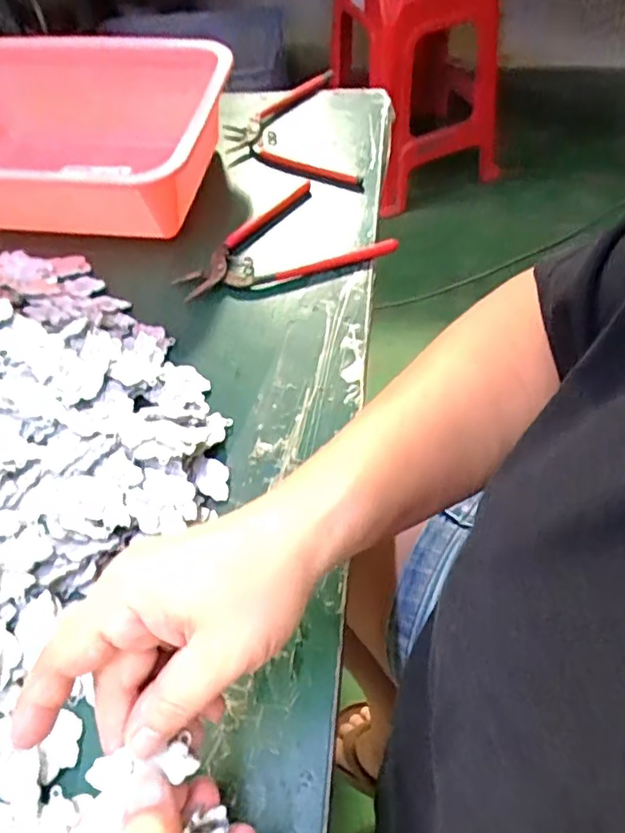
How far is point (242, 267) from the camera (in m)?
0.454
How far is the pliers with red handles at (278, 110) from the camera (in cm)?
53.5
